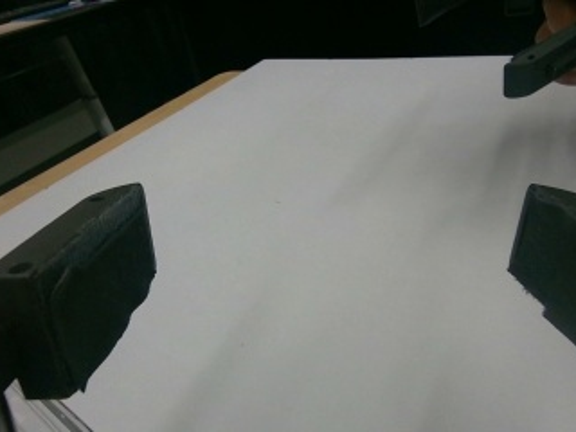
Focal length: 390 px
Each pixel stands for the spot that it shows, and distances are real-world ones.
Measured point to point, the spot at pixel 303,132 and the spot at pixel 305,362 are 0.266m apart.
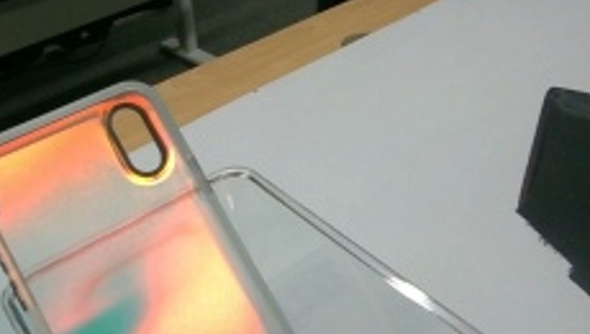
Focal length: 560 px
Measured point to point, the spot at pixel 504,37 and the spot at pixel 191,304 are 0.375m apart.
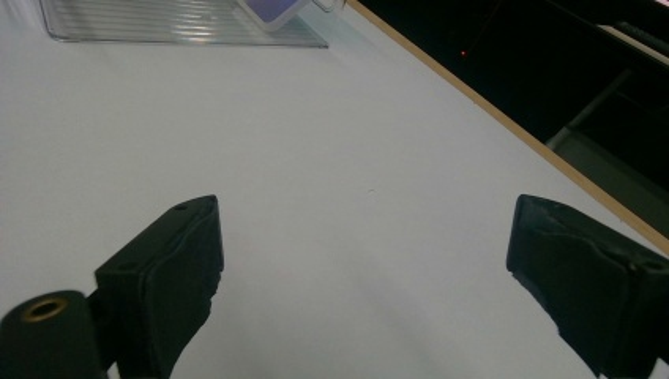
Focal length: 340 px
Measured point to point, the spot at pixel 638,169 and the spot at pixel 24,108 are 1.891m apart.
